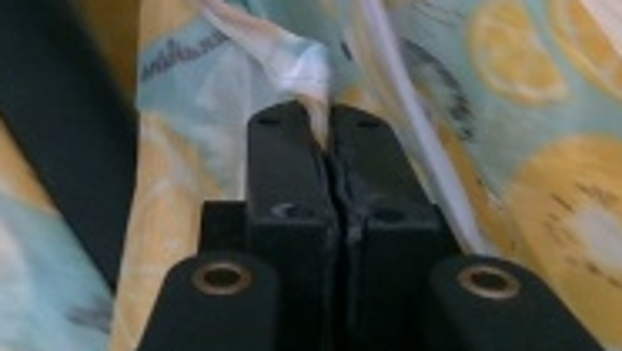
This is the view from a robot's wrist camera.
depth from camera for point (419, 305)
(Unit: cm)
7.5 cm
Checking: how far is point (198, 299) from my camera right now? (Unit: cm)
6.7 cm
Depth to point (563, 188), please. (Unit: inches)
7.4 in
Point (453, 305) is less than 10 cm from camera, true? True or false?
true
